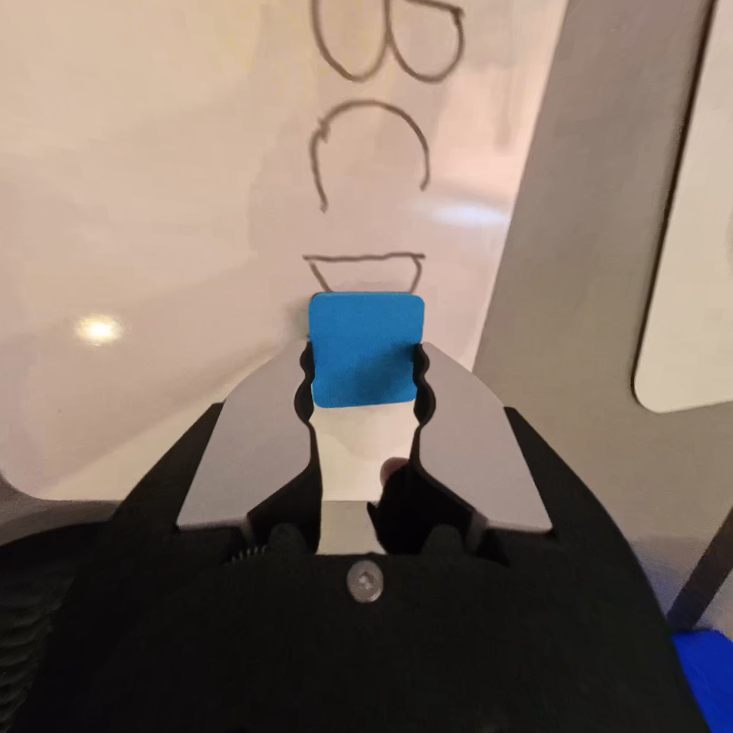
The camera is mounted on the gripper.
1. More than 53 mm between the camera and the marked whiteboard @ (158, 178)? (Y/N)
Y
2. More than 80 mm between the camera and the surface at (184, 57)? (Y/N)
Y
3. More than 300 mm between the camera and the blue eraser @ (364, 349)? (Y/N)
N
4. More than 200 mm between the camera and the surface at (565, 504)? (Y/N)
N
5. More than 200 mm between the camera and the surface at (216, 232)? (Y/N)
N
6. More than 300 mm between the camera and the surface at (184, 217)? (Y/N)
N
